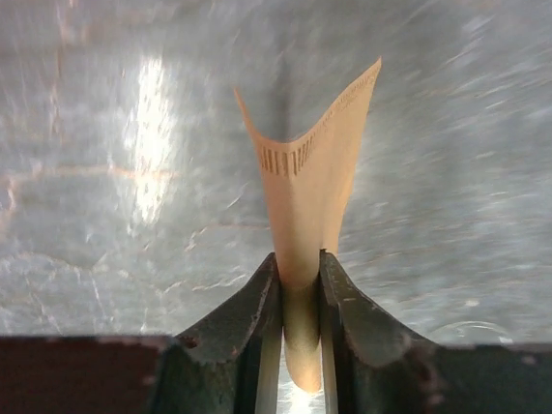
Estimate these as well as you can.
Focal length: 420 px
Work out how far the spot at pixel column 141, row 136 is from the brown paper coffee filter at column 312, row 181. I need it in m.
Just about 0.140 metres.

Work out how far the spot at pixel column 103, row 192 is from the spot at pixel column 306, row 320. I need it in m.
Just about 0.143 metres.

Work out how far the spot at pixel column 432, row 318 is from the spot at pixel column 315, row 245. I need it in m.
Just about 0.187 metres.

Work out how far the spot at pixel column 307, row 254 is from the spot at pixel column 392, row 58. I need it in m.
Just about 0.141 metres.

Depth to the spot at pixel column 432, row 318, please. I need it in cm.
26.0 centimetres from the camera.

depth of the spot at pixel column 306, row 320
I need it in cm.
Looks like 12.4 centimetres.

